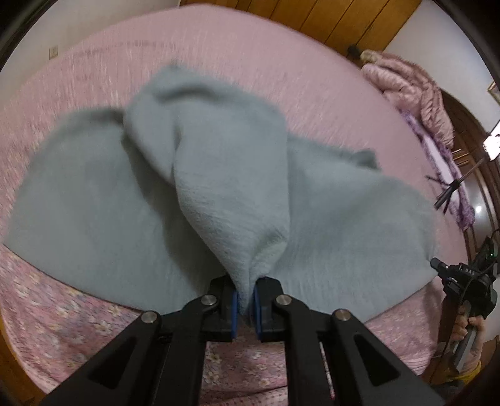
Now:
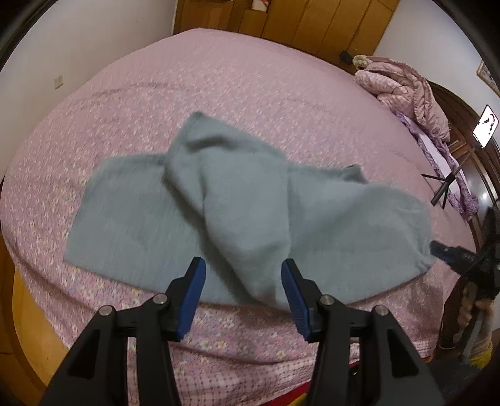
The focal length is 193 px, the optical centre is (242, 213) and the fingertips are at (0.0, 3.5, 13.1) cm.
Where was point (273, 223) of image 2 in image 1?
[269, 202]
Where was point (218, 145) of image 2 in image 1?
[199, 96]
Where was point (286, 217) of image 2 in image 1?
[285, 197]
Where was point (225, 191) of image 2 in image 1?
[206, 155]
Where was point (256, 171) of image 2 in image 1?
[247, 131]
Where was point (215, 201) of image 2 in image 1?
[191, 164]
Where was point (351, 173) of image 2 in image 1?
[364, 159]
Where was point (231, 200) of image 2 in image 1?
[213, 165]
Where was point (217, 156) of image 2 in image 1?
[197, 109]
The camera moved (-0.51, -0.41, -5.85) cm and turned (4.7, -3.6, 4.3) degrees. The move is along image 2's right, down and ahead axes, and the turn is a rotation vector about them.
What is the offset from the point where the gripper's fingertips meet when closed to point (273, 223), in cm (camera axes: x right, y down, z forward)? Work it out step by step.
Same point in image 1: (269, 202)
Lens distortion: small
Without the rotation = (269, 202) rotated by (-4.7, 3.6, -4.3) degrees = (281, 215)
Shift in x = 281 − 273 = 8 px, too small to triangulate
Depth by eye ≈ 16.8 cm
Right of the camera = (x − centre x) × depth ÷ focal length = (273 − 242) × 16.8 ÷ 193 = 2.7 cm
Down from the camera = (y − centre y) × depth ÷ focal length = (223 − 213) × 16.8 ÷ 193 = 0.9 cm
From the fingertips = (right, down, depth) − fingertips = (2.7, 0.9, 16.8) − (0.0, 3.5, 13.1) = (2.7, -2.6, 3.7) cm
If I closed now, would that point be between the fingertips? no
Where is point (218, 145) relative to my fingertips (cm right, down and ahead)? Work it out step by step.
Same point in image 1: (199, 96)
Lens distortion: too large to triangulate
Depth by eye ≈ 20.1 cm
Right of the camera ≈ -2.6 cm
Down from the camera ≈ -7.5 cm
From the fingertips = (right, down, depth) − fingertips = (-2.6, -7.5, 20.1) − (0.0, 3.5, 13.1) = (-2.6, -11.0, 7.0) cm
If I closed now, would that point be between the fingertips? no
